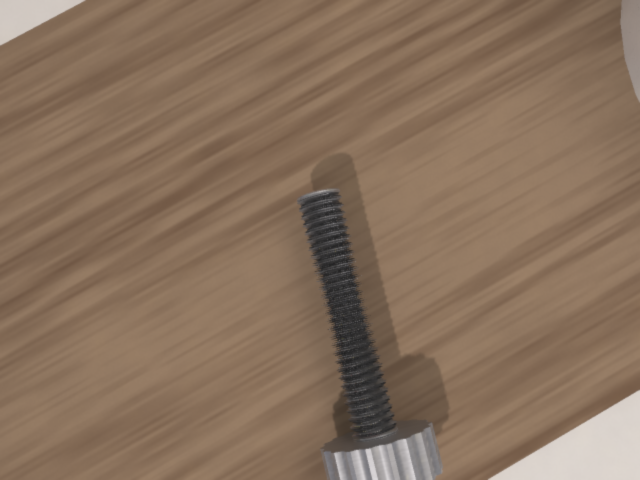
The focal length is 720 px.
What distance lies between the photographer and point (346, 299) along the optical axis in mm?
238

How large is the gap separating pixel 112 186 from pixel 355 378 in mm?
115

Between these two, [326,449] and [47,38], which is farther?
[47,38]

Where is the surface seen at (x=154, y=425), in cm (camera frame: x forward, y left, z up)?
(25.9, 6.0, -6.7)

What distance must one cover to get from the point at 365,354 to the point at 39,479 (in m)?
0.127

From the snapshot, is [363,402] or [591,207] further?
[591,207]

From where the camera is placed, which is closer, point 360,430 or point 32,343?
point 360,430

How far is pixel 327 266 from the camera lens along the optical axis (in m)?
0.241

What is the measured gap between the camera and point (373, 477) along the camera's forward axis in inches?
8.68

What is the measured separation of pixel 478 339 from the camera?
0.262 meters

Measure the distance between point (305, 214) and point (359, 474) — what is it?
86 millimetres

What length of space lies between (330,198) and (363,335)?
1.87 inches

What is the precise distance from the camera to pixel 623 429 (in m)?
0.262

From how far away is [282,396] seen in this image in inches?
10.23

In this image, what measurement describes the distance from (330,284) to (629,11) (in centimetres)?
15.2

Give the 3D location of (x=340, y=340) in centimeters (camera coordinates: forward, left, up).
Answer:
(24.0, -0.7, -3.4)

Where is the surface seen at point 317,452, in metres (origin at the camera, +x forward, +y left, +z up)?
(0.258, 0.001, -0.077)

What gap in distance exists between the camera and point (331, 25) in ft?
0.898

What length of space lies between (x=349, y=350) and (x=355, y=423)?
0.96 inches

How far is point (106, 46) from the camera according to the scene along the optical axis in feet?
0.894

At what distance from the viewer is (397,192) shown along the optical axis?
0.878 feet
